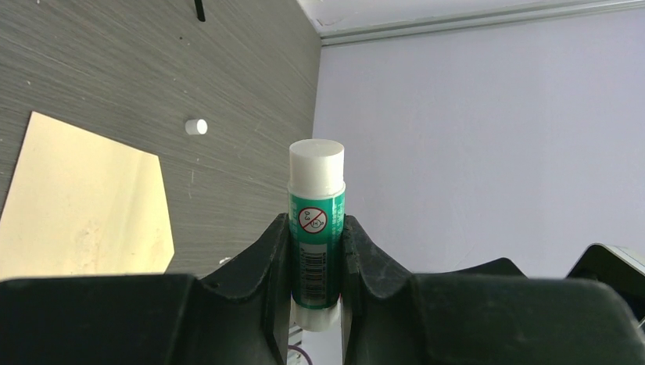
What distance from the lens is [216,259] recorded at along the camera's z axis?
0.505 m

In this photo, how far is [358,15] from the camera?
81.1 centimetres

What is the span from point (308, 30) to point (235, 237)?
51.8 cm

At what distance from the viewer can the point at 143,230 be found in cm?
37.7

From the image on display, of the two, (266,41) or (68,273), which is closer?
(68,273)

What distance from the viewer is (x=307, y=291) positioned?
12.2 centimetres

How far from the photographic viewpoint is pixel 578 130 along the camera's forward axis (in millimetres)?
670

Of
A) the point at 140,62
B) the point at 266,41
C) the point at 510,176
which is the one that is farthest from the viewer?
the point at 510,176

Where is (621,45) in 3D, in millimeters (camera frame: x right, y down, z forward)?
(595, -272, 674)

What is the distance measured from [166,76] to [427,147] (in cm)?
55.5

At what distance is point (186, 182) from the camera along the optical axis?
44.5 cm

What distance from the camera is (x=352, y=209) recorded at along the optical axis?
793 millimetres

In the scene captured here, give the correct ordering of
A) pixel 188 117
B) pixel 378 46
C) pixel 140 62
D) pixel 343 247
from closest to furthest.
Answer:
pixel 343 247, pixel 140 62, pixel 188 117, pixel 378 46

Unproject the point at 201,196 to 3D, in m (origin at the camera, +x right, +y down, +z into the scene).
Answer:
(-0.170, 0.020, 0.473)

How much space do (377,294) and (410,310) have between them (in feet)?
0.074

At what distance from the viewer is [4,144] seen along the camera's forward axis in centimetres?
26.2

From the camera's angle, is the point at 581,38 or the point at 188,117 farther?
the point at 581,38

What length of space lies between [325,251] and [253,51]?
1.782 feet

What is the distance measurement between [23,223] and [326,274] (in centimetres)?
29.4

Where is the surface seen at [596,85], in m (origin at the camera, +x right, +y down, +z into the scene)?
(0.547, -0.194, 0.675)

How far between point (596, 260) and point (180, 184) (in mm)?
421

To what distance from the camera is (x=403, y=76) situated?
2.663ft

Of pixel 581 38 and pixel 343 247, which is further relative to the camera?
pixel 581 38
